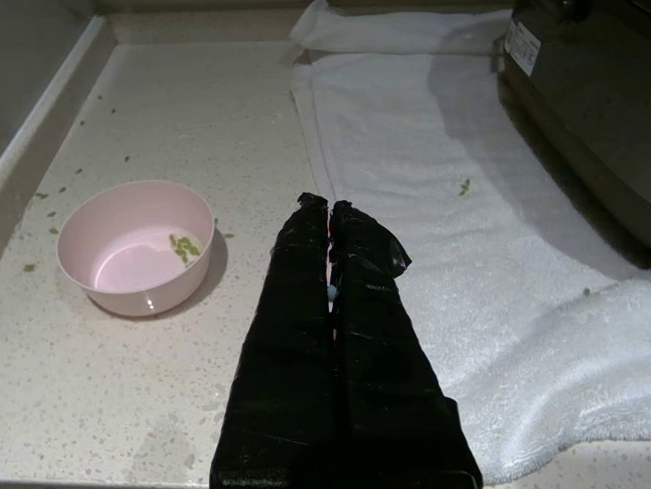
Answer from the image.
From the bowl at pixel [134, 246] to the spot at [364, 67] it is 349 millimeters.
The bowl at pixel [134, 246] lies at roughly 404 millimeters from the camera.
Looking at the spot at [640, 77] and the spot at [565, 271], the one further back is the spot at [565, 271].
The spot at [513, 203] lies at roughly 449 millimeters from the camera.
